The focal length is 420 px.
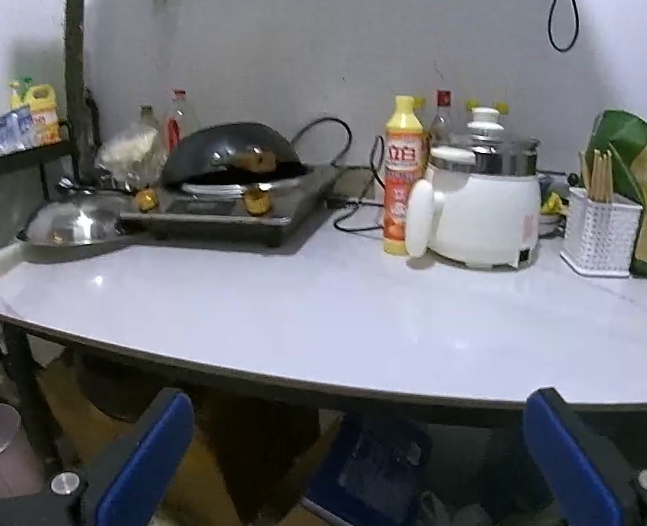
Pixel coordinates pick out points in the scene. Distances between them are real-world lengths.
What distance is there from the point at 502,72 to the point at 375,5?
327 millimetres

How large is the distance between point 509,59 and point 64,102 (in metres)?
1.228

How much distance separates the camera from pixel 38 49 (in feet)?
3.173

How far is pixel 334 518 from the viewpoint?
1.722 ft

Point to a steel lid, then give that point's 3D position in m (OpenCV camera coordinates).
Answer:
(72, 228), at (-0.479, -0.068, 0.700)

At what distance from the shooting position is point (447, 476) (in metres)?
0.807

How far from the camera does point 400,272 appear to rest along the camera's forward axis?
570 mm

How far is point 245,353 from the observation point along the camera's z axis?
1.311 ft

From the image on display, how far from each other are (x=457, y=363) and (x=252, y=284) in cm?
28.6

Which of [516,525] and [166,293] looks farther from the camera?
[516,525]

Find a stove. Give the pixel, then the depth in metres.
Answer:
(233, 210), 0.642 metres

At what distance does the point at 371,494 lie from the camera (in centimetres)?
57.7

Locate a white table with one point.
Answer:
(363,327)

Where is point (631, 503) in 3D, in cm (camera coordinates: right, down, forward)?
(5.9, 4.7, 5.5)

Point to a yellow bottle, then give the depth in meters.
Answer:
(406, 176), 0.586 meters

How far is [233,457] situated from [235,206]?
45.5 cm

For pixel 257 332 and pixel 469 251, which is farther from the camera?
pixel 469 251

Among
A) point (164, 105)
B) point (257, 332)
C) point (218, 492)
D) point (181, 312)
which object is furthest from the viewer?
point (164, 105)

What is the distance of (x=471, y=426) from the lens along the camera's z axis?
1.115 ft

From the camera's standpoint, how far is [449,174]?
550 mm

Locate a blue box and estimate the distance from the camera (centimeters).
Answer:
(380, 474), 61.7 centimeters

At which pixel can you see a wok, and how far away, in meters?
(233,152), 0.747 meters

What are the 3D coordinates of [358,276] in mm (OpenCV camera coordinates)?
(47, 18, 563)
